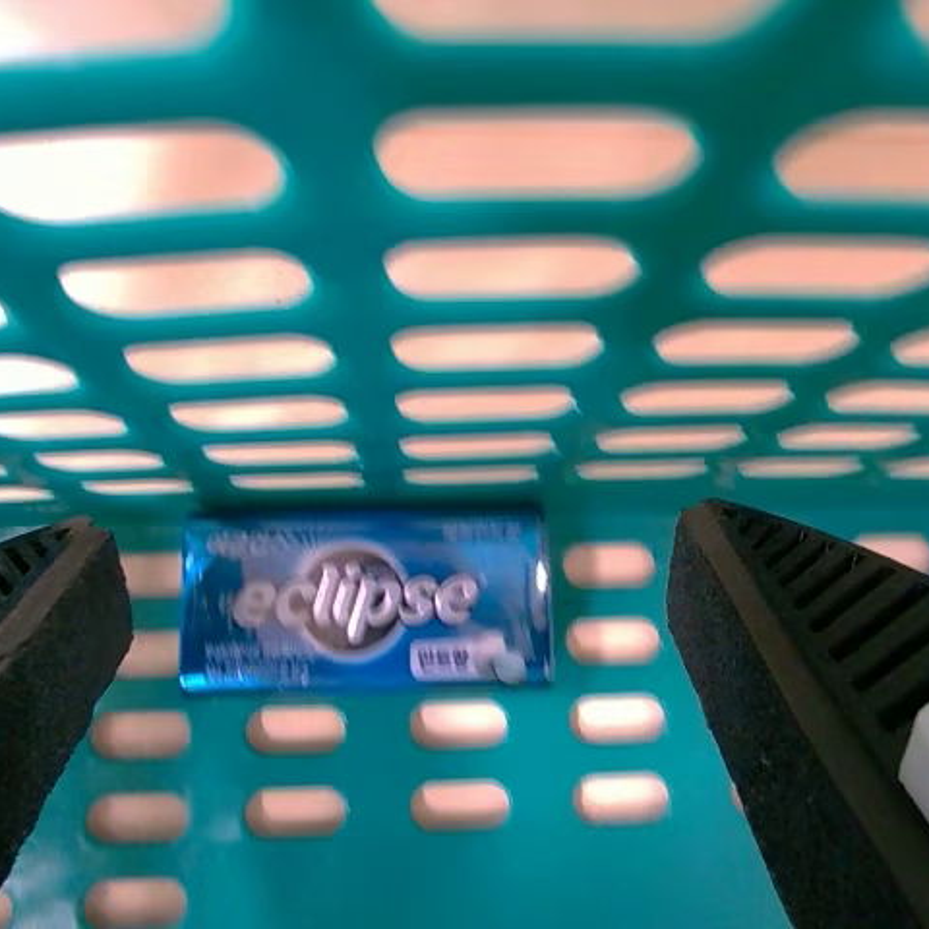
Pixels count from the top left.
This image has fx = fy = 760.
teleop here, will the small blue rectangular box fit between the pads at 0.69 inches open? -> no
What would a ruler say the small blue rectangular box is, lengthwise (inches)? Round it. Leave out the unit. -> 3
